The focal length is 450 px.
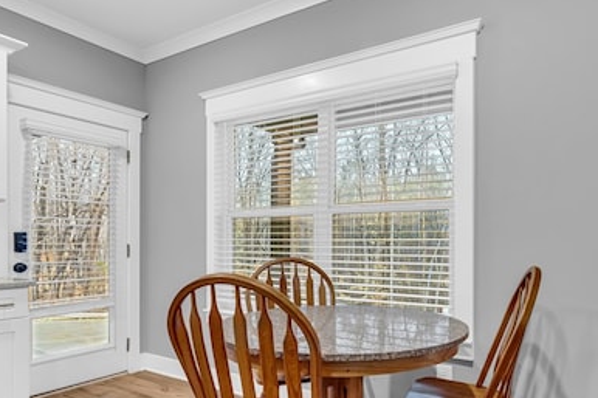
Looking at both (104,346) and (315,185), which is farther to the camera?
(104,346)

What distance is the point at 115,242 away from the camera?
154 inches

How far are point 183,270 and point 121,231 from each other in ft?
2.11

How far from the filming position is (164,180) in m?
4.00

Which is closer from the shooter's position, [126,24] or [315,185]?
[315,185]

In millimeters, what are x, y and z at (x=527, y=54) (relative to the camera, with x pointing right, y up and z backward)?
(1141, 712, -2232)

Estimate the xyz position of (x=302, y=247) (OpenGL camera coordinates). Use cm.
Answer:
(4, -34, -312)

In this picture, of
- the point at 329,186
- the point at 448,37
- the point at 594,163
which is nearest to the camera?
the point at 594,163

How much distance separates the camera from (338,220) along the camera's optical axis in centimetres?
294

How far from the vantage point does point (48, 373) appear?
11.2 ft

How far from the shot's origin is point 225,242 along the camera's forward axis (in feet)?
11.7

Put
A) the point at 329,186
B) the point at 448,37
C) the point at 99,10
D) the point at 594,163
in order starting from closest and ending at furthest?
the point at 594,163 < the point at 448,37 < the point at 329,186 < the point at 99,10

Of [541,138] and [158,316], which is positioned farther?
[158,316]

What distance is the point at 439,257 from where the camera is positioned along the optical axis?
2476 millimetres

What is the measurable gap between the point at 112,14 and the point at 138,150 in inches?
41.8

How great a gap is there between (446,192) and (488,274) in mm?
508

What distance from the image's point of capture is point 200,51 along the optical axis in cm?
384

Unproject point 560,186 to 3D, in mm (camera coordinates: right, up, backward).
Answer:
(1256, 60, -2075)

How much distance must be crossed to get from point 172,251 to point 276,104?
152cm

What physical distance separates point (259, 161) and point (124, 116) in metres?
1.33

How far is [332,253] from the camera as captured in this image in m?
2.95

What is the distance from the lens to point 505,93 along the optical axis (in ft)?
7.49

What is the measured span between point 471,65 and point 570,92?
0.52 meters
